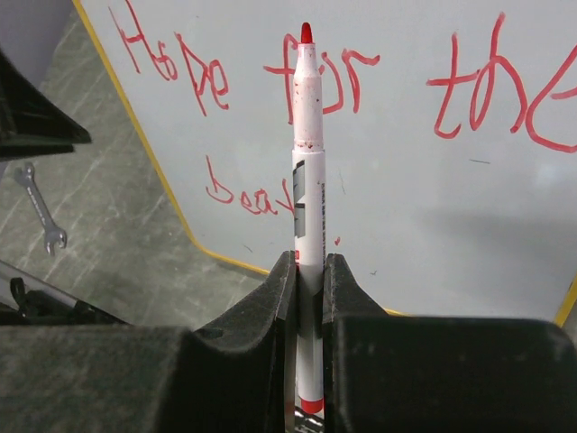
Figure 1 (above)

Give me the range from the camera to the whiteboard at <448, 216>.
about 23.8 cm
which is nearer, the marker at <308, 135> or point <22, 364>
point <22, 364>
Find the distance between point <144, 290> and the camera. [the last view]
about 49.4 cm
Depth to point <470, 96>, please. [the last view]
about 18.3 cm
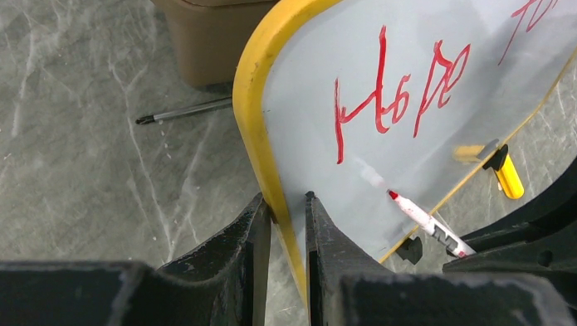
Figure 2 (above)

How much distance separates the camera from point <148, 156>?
about 29.7 cm
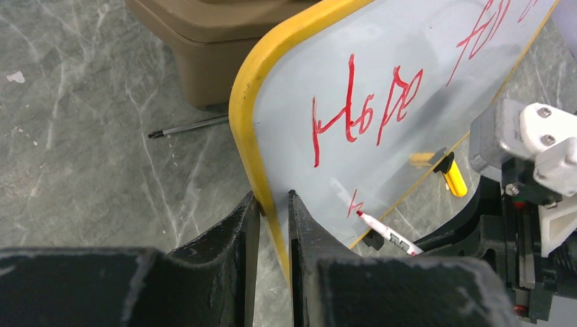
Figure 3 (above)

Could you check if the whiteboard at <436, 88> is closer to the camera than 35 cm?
yes
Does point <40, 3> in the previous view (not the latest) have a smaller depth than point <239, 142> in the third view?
no
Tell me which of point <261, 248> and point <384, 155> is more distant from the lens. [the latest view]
point <261, 248>
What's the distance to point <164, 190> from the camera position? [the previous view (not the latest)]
about 29.7 cm
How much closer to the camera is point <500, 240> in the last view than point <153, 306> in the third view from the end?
31.2 cm
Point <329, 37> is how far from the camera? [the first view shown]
about 20.3 cm
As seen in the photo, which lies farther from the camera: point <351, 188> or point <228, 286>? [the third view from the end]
point <228, 286>
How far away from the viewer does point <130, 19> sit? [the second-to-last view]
about 30.7 cm
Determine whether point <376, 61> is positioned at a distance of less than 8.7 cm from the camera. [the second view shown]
no
